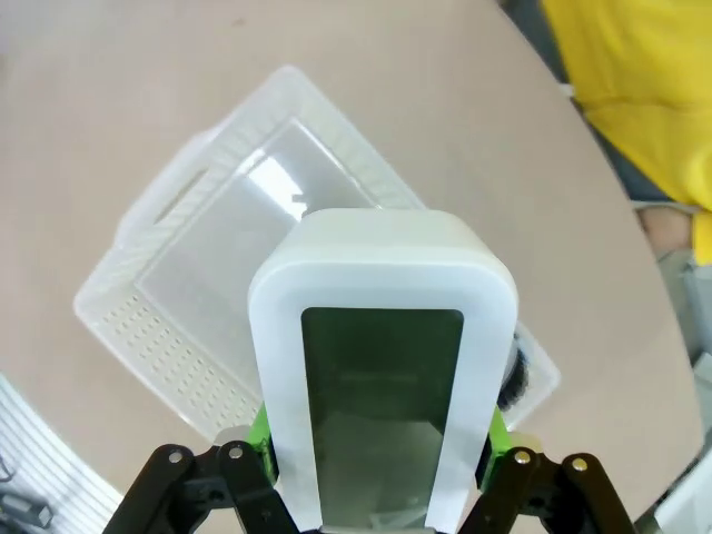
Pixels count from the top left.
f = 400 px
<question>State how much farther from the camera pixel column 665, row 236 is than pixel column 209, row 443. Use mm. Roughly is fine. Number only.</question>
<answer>66</answer>
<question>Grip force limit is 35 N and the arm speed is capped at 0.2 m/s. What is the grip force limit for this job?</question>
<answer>35 N</answer>
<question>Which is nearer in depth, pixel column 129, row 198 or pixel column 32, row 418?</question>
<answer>pixel column 129, row 198</answer>
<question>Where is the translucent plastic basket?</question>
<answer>The translucent basket is on the beige table.</answer>
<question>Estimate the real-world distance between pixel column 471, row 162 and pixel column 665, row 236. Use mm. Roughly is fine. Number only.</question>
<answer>309</answer>
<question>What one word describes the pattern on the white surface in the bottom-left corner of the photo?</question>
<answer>Striped</answer>
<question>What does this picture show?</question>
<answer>A gripper with black and green parts holds a white device with a dark screen over a translucent plastic basket on a beige table, with someone in yellow nearby.</answer>
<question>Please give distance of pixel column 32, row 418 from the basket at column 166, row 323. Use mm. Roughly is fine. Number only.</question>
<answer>390</answer>
